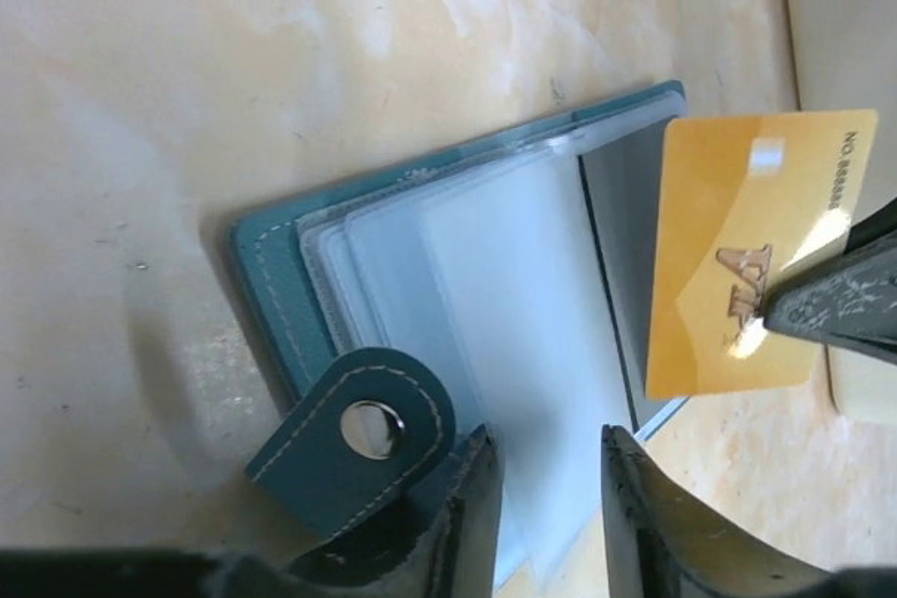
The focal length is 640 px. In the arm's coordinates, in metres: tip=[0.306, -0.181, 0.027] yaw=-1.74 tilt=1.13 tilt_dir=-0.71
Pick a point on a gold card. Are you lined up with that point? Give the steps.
Gold card: at (760, 171)
Spot straight below the gripper: (520, 437)
Gap right in the image ≈ 0.046 m
Gap up in the image ≈ 0.068 m
Image right, in the arm's axes = (cos(yaw), sin(yaw)) = (cos(-1.74), sin(-1.74)) = (-0.168, -0.986)
Image up, in the arm's axes = (-sin(yaw), cos(yaw)) = (0.986, -0.168)
Move = gap right × image right + gap up × image up = 0.046 × (-0.168, -0.986) + 0.068 × (0.986, -0.168) = (0.059, -0.057) m
Target = tip + move = (0.306, -0.181) + (0.059, -0.057) = (0.365, -0.238) m
Distance to move = √(0.059² + (-0.057)²) = 0.082 m
Lined up (within 0.02 m)? 0.082 ≥ 0.02, so no
